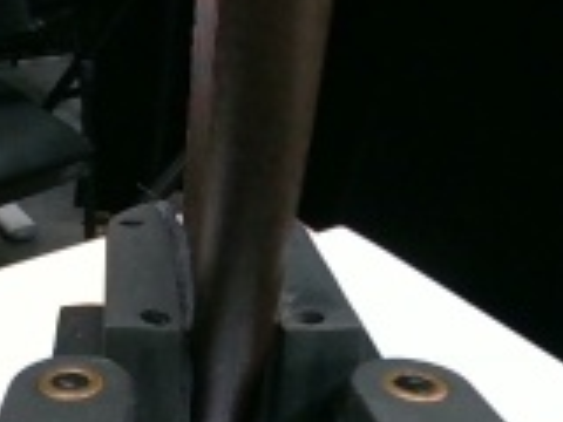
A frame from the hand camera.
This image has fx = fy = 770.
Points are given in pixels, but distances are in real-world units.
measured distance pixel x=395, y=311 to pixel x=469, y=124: 0.70 meters.
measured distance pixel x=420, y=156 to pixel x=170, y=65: 0.51 meters.
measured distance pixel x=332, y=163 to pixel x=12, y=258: 0.67 meters.
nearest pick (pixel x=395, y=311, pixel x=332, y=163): Pixel x=395, y=311.
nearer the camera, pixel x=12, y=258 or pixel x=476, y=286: Pixel x=476, y=286.
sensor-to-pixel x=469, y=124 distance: 1.21 meters.
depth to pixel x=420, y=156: 1.30 meters.
